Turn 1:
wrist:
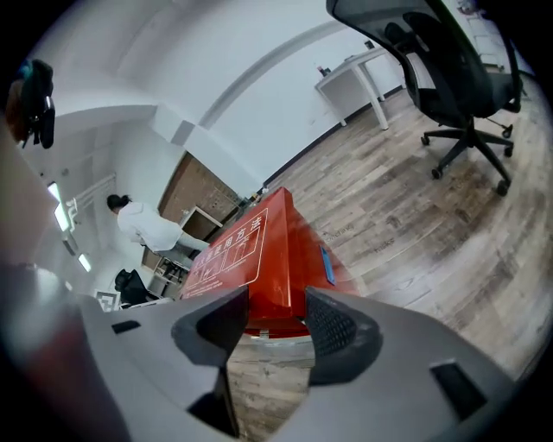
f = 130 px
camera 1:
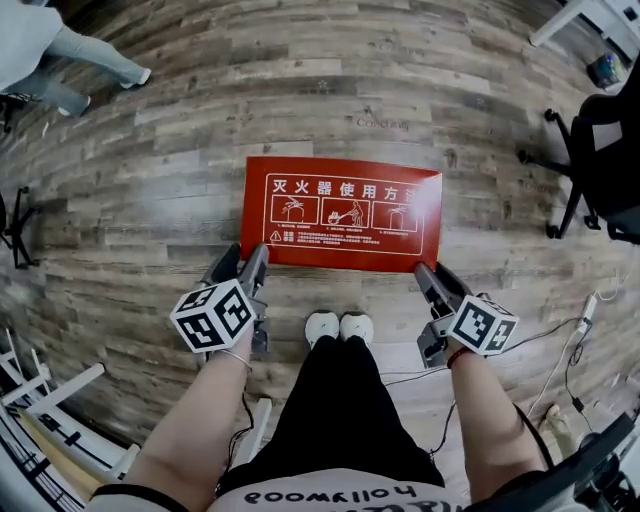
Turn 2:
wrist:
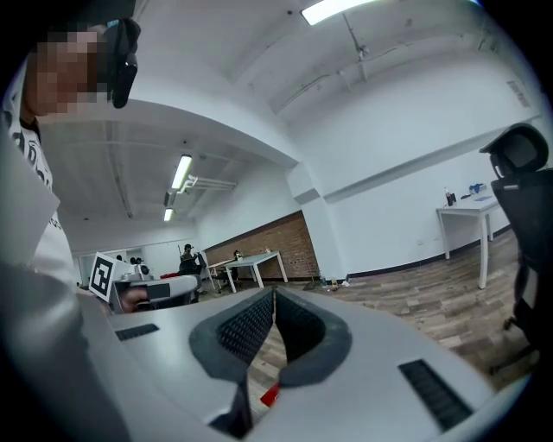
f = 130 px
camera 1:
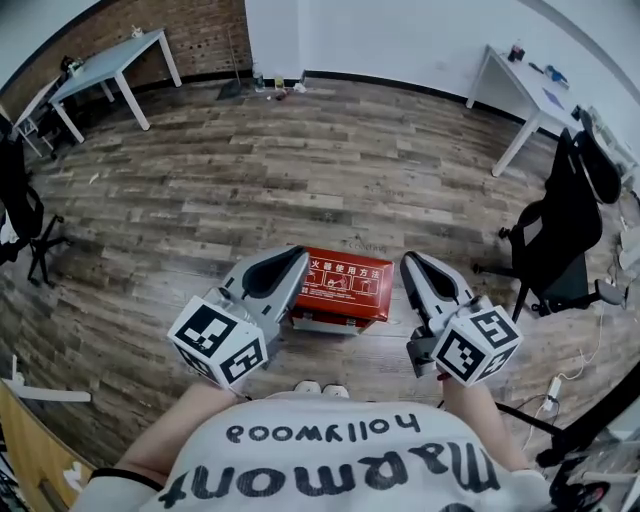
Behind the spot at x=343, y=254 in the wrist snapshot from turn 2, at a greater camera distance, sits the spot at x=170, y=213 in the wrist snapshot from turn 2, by 189 cm.
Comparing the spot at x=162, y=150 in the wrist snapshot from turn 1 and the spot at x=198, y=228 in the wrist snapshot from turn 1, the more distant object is the spot at x=198, y=228 in the wrist snapshot from turn 1.
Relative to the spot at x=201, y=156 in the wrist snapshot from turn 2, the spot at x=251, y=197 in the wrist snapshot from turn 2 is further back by 102 cm.
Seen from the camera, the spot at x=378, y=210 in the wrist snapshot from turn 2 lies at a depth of 164 cm.
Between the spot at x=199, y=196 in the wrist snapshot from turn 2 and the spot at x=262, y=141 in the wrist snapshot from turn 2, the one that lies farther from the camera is the spot at x=199, y=196 in the wrist snapshot from turn 2.
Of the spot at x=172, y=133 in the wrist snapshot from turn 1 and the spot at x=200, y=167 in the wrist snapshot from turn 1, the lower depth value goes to the spot at x=172, y=133 in the wrist snapshot from turn 1.
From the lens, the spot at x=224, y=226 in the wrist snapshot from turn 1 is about 259 cm away.
